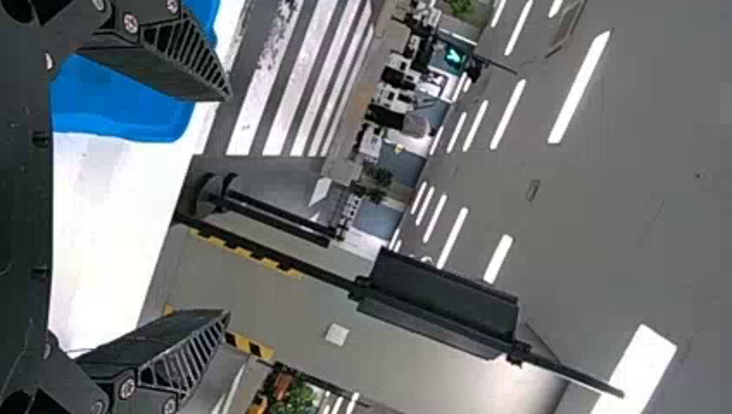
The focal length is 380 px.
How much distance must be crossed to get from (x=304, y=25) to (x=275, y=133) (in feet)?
2.987

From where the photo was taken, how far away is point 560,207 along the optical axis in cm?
336.3

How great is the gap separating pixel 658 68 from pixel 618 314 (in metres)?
1.890

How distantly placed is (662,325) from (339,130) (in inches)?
201.94

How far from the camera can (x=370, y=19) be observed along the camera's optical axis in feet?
16.667

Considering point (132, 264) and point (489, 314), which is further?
point (489, 314)

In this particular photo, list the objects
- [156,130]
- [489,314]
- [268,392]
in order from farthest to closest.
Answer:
[268,392] → [489,314] → [156,130]

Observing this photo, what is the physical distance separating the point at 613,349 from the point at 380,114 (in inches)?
267.50

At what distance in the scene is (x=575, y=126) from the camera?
3.662 meters

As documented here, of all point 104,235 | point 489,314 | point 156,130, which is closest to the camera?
point 156,130

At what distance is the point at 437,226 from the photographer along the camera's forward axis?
25.694ft

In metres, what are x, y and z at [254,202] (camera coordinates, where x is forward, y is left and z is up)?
(2.663, 0.800, 0.016)

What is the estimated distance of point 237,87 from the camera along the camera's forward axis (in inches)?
87.74

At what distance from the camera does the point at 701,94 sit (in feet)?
7.407

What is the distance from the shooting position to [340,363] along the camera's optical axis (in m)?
2.388

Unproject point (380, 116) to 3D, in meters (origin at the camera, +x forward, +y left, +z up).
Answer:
(8.226, -0.302, 1.950)

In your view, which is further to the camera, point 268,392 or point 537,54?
point 268,392

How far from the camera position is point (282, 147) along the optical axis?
3.586 meters

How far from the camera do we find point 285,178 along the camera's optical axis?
417.5cm

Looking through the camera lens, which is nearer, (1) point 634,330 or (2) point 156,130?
(2) point 156,130

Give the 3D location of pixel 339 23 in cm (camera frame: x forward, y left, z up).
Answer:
(372.9, 27.7, 182.4)

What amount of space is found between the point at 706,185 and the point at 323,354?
237.9 cm

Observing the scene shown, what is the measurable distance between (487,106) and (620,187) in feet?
18.252
